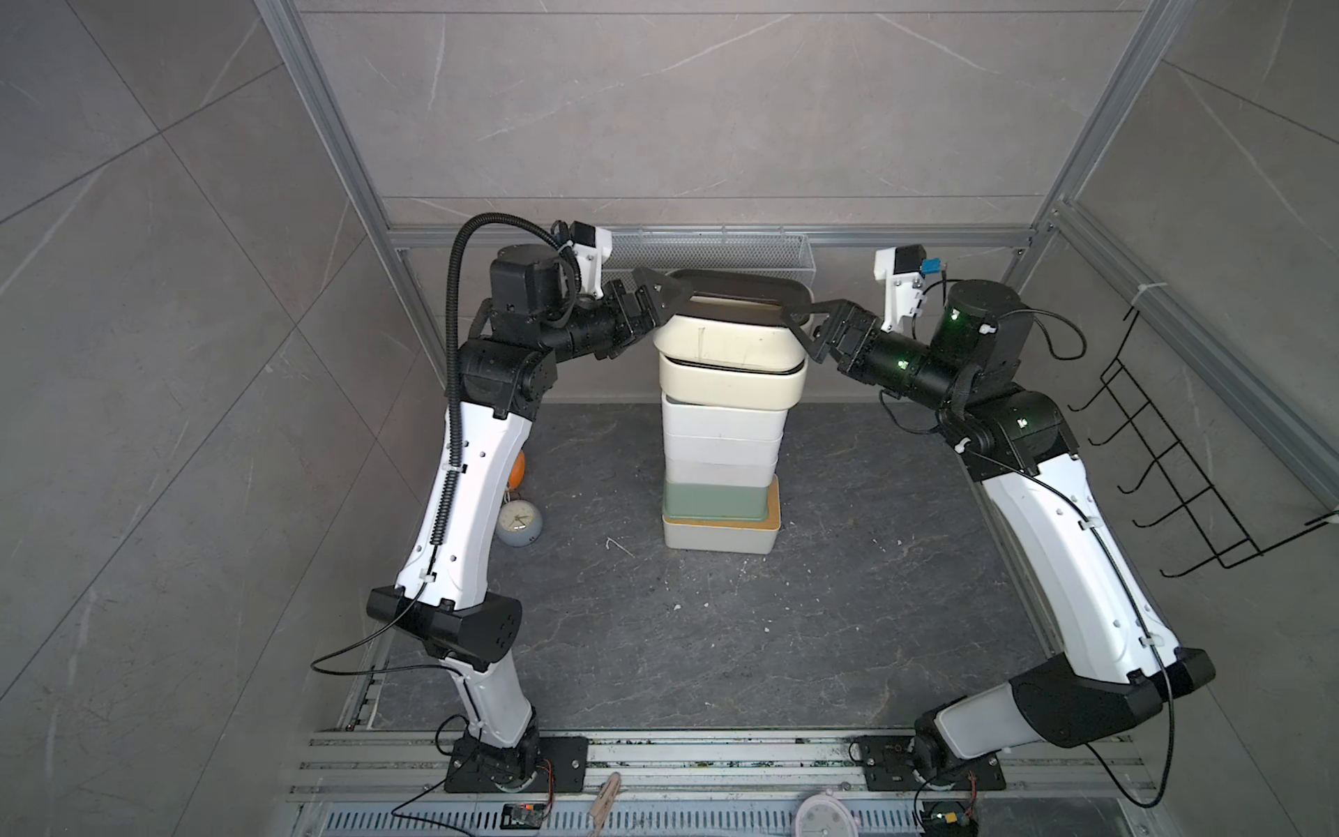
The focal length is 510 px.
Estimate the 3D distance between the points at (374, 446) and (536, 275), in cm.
64.2
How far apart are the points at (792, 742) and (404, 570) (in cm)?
63.6
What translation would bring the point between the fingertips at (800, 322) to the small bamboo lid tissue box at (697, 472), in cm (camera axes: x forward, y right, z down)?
22.1, -11.6, 19.1
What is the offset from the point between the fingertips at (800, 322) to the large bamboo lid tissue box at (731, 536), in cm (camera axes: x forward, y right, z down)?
32.5, -5.1, 31.4
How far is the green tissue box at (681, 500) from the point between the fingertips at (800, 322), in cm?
39.6
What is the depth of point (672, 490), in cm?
86.3
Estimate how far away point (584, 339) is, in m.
0.545
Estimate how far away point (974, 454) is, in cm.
44.4
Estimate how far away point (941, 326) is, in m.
0.466
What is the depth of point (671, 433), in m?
0.749
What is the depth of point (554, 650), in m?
0.865
